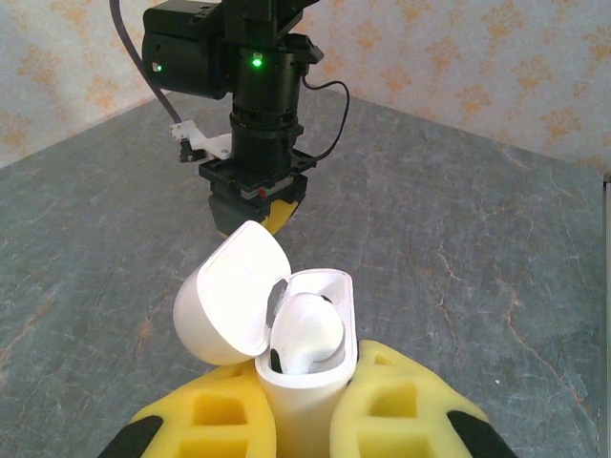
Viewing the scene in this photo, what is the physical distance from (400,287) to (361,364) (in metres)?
0.321

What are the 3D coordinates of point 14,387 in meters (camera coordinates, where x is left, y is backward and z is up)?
(0.223, -0.291, -0.123)

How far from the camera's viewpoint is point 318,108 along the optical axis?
26.26 inches

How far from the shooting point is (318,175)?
0.517m

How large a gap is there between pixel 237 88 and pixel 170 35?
0.065 meters

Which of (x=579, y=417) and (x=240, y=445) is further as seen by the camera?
(x=579, y=417)

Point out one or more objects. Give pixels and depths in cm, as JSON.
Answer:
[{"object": "white charging case", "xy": [299, 408], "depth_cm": 7.1}]

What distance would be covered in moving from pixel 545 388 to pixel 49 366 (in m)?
0.414

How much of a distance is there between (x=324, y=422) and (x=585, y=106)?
70.0 cm

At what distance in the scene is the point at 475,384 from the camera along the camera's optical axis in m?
0.313

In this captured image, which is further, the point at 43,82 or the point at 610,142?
the point at 610,142

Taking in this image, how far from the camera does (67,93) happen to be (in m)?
0.544

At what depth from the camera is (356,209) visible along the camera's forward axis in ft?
1.542

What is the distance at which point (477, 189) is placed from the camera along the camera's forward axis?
51.5 centimetres

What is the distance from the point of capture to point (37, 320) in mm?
334

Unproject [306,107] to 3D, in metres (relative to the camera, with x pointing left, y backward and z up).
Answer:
(-0.011, -0.665, 0.217)

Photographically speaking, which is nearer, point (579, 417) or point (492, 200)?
point (579, 417)

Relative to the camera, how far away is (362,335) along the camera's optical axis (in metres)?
0.342
